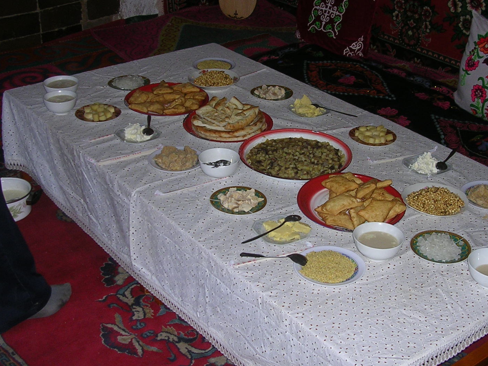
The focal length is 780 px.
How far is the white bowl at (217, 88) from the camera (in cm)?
283.5
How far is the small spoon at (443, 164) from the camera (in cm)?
235.3
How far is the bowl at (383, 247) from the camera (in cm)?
193.7
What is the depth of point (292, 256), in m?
1.881
